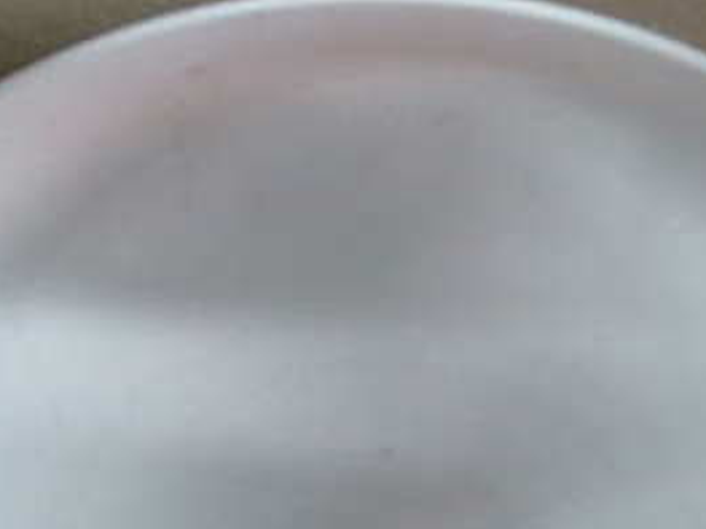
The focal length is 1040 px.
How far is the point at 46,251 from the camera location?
13.3 cm

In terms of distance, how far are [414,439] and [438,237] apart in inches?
1.11

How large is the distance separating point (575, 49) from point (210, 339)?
5.9cm

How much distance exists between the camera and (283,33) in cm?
11.4

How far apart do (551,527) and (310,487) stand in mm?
35

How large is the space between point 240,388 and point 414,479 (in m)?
0.027

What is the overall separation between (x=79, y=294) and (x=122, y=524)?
0.034 m

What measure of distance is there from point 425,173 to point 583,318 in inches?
1.15

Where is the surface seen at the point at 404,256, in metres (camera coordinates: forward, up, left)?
(0.136, 0.001, -0.007)

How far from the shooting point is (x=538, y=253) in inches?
5.36

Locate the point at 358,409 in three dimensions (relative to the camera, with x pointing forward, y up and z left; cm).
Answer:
(14.1, -2.0, -0.1)

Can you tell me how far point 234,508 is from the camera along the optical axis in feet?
0.470

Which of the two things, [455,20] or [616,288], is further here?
[616,288]

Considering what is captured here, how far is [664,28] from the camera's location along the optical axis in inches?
5.25

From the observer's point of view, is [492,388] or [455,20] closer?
[455,20]

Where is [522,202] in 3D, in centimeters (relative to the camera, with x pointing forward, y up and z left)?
(13.4, 0.8, -2.2)

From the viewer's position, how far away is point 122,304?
136 millimetres

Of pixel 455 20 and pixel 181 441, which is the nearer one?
pixel 455 20

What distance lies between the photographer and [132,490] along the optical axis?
0.142 metres

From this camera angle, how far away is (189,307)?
0.137 metres

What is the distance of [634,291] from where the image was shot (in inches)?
5.41
